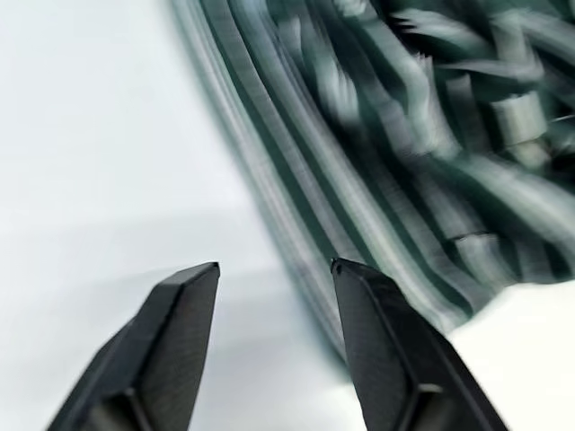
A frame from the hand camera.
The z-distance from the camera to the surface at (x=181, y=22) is 17 cm.
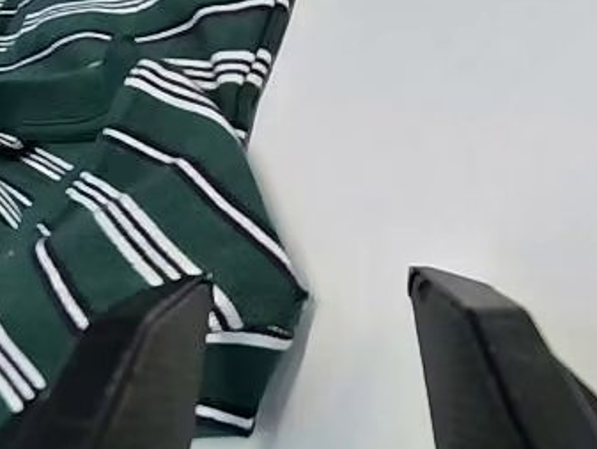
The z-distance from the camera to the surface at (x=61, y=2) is 32 cm.
